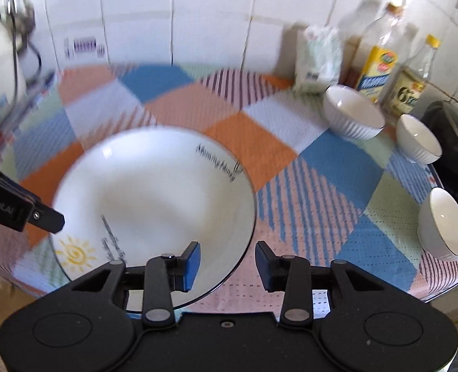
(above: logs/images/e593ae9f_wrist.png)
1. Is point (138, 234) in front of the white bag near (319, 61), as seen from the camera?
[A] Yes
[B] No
A
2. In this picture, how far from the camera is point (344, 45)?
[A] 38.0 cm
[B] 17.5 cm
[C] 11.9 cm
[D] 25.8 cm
A
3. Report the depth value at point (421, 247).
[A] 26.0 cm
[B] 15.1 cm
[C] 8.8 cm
A
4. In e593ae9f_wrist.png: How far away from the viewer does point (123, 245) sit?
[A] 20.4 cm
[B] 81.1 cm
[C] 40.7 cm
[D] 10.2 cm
A
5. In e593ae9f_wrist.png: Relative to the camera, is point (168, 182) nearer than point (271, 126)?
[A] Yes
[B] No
A
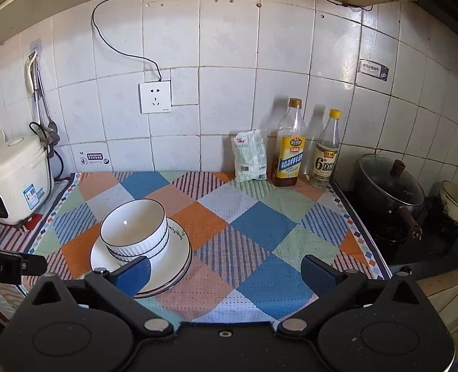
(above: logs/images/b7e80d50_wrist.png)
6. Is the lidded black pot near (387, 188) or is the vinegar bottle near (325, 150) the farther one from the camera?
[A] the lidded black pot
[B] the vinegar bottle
B
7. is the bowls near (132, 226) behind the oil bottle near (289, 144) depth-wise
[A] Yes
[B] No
B
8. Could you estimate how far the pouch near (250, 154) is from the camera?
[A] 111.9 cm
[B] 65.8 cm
B
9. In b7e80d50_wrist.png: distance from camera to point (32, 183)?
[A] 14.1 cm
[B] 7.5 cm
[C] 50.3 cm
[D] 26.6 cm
C
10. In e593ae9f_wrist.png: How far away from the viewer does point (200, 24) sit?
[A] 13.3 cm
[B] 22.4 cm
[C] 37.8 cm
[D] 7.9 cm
C
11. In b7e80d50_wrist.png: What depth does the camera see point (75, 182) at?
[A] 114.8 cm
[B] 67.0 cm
B
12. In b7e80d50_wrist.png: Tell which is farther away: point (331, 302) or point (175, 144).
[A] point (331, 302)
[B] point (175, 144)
B
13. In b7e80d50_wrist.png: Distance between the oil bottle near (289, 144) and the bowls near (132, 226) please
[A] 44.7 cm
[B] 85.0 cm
A
